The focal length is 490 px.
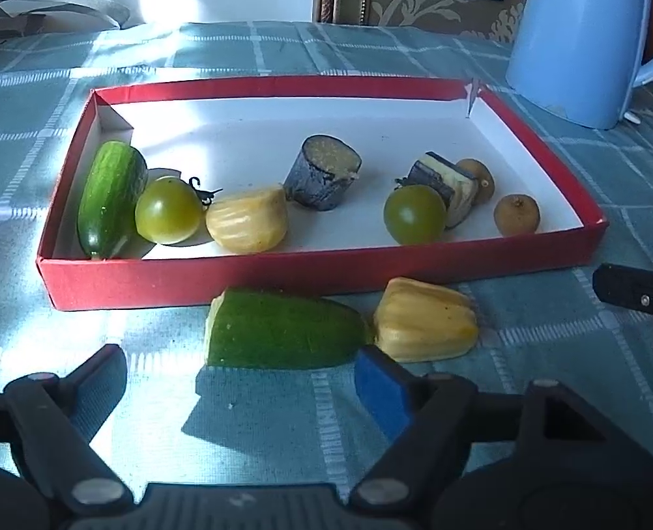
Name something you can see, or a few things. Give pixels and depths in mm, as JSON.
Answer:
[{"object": "green round tomato", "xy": [167, 210], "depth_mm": 227}]

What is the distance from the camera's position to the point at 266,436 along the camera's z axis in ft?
0.600

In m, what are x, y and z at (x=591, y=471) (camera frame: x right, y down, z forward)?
(0.043, 0.033, 0.064)

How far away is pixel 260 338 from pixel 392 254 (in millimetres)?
75

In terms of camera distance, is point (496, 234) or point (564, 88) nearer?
point (496, 234)

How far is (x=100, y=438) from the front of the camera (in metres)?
0.168

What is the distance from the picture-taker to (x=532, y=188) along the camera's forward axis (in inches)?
13.08

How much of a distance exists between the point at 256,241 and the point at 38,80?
1.053 ft

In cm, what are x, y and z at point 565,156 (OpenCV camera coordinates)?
(22.2, -9.3, 39.9)

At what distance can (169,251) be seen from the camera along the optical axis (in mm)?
242

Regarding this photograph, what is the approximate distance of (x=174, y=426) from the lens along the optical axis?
0.179 metres

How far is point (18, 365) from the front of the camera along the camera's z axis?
18.0 centimetres

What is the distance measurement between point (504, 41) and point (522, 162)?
50.1 cm

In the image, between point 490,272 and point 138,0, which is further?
point 138,0

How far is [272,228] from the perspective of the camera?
0.236m

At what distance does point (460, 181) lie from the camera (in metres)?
0.272

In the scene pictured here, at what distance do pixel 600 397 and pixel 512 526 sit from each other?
0.660ft

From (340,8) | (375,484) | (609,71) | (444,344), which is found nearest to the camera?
(375,484)
